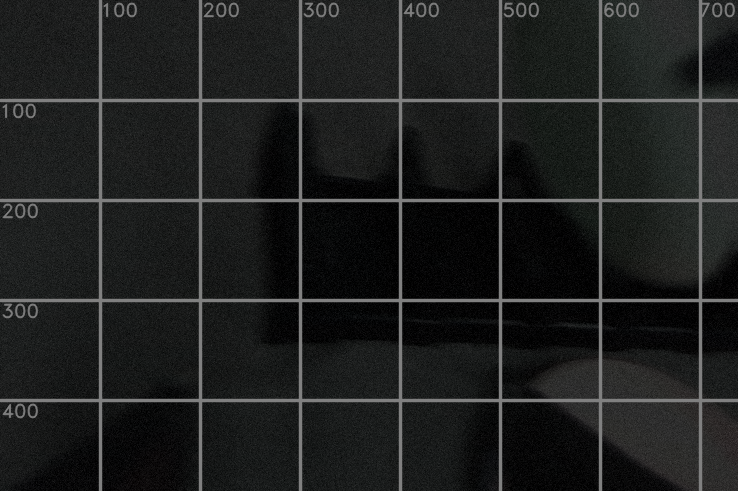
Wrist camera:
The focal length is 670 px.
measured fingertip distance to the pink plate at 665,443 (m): 0.36
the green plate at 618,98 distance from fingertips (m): 0.20
